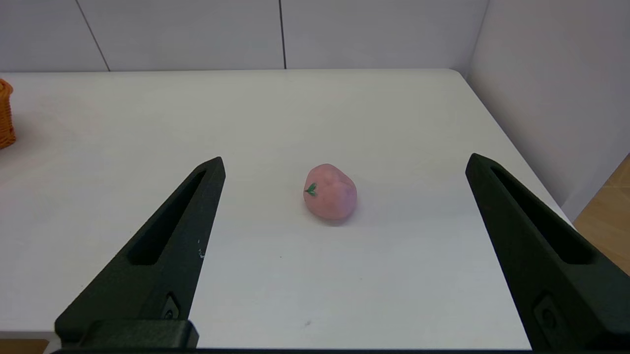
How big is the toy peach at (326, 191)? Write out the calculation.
True size ~ 5.7 cm
Endpoints: (305, 181), (355, 205)
Size in the image = sqrt((355 - 305)**2 + (205 - 181)**2) = 55 px
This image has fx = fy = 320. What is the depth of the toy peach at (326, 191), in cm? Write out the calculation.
Depth = focal length * true size / size in the image = 320 * 5.7 / 55 = 33.2 cm
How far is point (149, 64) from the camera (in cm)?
68.0
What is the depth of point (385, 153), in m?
0.43
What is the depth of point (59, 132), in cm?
50.1
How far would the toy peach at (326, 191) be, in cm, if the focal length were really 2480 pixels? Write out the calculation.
Depth = focal length * true size / size in the image = 2480 * 5.7 / 55 = 257.0 cm
